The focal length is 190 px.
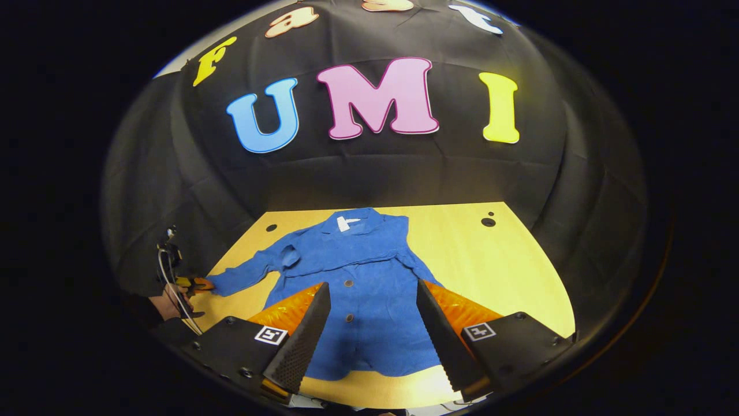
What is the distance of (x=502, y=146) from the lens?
1.640ft

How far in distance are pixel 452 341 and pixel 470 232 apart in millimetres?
553

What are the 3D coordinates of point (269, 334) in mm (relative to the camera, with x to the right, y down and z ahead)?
(-49, 66, 60)

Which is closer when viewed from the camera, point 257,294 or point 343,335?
point 343,335

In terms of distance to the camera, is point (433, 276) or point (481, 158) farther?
point (481, 158)

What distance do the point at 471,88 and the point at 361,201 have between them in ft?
2.121

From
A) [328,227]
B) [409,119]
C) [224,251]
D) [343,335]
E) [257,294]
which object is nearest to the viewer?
[343,335]

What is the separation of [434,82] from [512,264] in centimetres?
64.1

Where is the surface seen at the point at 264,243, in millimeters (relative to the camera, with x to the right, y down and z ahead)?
(-410, 134, 616)

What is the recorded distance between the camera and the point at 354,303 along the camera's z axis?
363 millimetres

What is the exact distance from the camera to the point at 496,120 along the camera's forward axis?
0.441m

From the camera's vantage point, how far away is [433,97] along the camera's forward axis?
1.431ft

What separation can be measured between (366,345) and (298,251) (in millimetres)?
389

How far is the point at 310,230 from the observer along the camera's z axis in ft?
2.137

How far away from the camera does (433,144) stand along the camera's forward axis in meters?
0.545

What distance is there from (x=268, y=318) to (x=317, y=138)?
62.8 cm

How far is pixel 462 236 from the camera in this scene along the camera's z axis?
1.737 feet

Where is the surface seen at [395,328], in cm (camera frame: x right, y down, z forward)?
(4.8, 25.6, 29.3)

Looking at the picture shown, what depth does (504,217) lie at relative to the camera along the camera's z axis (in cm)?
57.0

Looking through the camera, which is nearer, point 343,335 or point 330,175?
point 343,335

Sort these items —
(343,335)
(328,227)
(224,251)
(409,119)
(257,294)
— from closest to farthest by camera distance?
(343,335), (257,294), (409,119), (328,227), (224,251)

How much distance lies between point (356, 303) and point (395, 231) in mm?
294

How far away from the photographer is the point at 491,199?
0.660 meters
